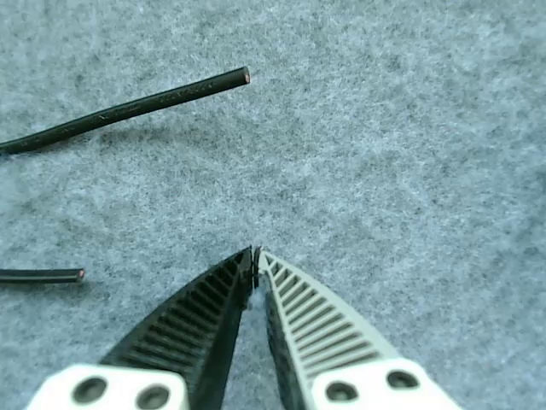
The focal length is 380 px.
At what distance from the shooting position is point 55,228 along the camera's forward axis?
0.159m

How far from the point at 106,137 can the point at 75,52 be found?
3.5 cm

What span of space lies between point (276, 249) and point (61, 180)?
93 millimetres

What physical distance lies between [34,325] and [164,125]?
3.57 inches

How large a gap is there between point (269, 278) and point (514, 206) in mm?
100

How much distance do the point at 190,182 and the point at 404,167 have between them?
0.087 m

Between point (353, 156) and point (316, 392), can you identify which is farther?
point (353, 156)

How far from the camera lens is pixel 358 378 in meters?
0.075

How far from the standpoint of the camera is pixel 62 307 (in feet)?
0.505

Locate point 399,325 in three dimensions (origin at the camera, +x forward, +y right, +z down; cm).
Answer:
(14.8, 4.8, 4.5)

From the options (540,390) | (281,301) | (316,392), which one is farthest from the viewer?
(540,390)

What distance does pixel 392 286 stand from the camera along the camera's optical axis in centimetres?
14.9

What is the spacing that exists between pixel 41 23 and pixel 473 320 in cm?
20.9

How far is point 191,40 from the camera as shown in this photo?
0.157 meters

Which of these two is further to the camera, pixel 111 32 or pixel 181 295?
pixel 111 32

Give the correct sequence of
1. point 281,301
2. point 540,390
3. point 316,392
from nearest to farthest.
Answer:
point 316,392 → point 281,301 → point 540,390

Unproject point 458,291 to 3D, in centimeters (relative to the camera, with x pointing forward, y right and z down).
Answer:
(14.8, 7.1, 3.2)

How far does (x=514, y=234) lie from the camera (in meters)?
0.148

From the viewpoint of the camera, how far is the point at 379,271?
0.150m

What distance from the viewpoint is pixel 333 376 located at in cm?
7.6

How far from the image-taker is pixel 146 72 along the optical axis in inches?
6.13

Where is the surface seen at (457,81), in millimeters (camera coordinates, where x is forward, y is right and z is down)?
(155, 74, -50)

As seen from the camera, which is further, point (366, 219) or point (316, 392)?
point (366, 219)
